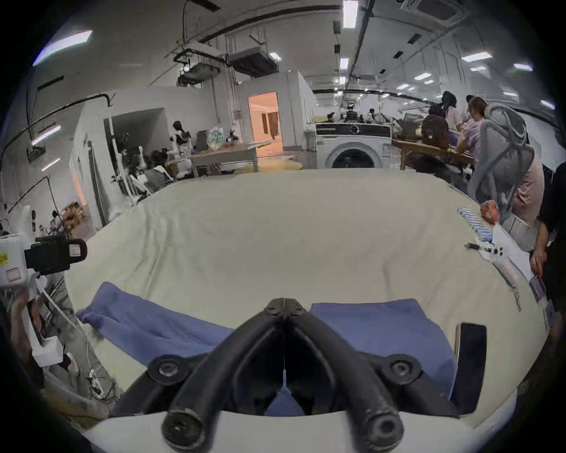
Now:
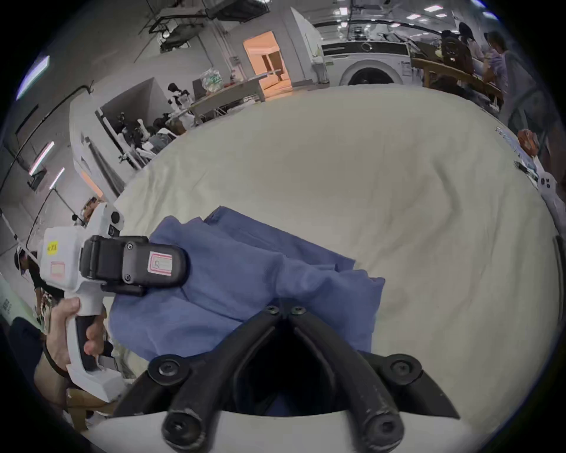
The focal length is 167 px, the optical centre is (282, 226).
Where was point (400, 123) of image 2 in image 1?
[366, 223]
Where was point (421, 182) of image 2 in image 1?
[368, 283]
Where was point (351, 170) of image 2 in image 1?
[319, 272]
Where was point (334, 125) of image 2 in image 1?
[313, 223]
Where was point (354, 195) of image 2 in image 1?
[318, 293]
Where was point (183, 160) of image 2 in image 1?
[181, 220]
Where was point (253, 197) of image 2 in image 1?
[248, 283]
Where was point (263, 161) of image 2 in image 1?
[255, 251]
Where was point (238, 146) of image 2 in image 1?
[234, 226]
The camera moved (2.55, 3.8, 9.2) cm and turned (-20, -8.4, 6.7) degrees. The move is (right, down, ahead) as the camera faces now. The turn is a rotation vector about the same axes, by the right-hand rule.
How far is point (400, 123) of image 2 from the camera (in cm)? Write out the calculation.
In image 1: (366, 223)
Lens distortion: too large to triangulate
Depth by eye ≈ 22.8 cm
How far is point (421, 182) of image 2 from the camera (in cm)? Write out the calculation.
In image 1: (368, 283)
Lens distortion: too large to triangulate
Depth by eye ≈ 14.1 cm
